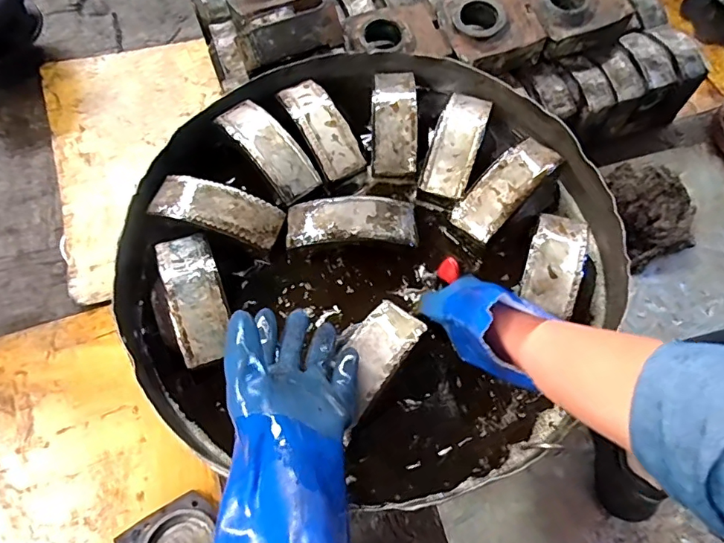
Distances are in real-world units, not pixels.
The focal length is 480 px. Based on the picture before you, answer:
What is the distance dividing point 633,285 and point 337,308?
0.688 metres

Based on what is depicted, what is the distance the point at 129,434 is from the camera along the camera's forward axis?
2.968ft

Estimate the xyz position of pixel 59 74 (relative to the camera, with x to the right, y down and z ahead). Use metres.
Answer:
(-0.789, -0.515, 1.247)

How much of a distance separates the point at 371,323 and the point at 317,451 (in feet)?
0.637

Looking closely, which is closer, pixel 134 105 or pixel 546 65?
pixel 546 65

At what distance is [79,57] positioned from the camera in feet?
4.242

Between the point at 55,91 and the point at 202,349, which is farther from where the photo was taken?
the point at 55,91

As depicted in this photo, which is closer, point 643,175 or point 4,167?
point 643,175

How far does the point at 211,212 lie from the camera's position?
573 millimetres

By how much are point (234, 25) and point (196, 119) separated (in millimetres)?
506

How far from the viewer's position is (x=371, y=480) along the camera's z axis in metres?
0.506

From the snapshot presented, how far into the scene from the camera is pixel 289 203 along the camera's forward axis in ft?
1.992

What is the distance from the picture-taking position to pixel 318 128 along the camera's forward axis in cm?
63.1

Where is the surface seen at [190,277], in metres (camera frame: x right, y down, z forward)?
(-0.193, 0.007, 0.538)

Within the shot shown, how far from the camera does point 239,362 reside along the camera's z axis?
1.205 feet

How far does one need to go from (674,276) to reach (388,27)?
2.509ft

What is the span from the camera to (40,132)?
1.200m

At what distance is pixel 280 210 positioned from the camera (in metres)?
0.604

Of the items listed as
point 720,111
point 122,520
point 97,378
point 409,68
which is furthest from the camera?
point 720,111

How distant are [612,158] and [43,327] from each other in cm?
132.8

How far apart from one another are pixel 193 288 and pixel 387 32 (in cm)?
71.5

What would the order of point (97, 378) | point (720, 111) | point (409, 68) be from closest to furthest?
point (409, 68)
point (97, 378)
point (720, 111)

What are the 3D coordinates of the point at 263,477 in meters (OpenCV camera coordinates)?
(-0.066, 0.138, 0.320)
